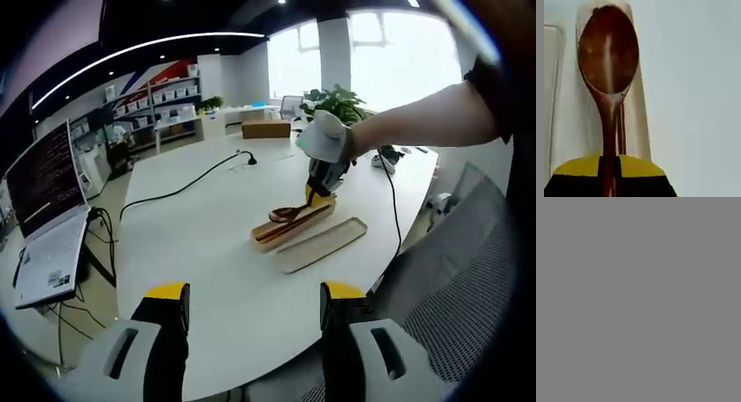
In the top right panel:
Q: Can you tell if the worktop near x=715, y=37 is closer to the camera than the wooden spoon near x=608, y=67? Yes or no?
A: No.
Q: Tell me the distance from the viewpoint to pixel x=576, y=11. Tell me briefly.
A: Roughly 179 millimeters.
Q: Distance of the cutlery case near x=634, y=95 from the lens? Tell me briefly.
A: Somewhere near 182 millimeters.
